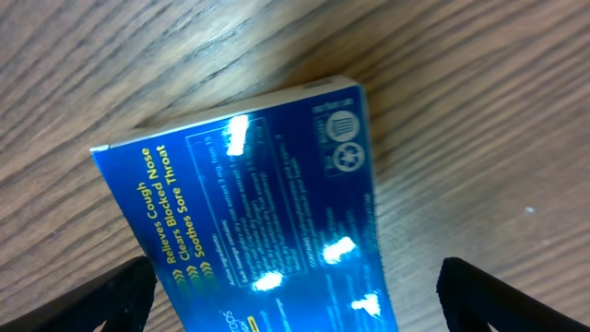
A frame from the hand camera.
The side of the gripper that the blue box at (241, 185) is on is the left.
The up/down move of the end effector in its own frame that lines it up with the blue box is three centimetres up.
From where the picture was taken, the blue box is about nine centimetres away.
